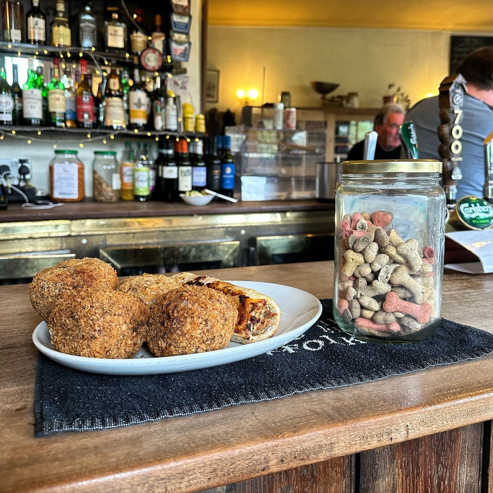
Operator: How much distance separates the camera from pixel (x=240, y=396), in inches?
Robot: 30.4
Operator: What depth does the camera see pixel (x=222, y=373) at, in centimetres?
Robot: 82.3
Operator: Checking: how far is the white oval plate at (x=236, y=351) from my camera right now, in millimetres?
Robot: 799
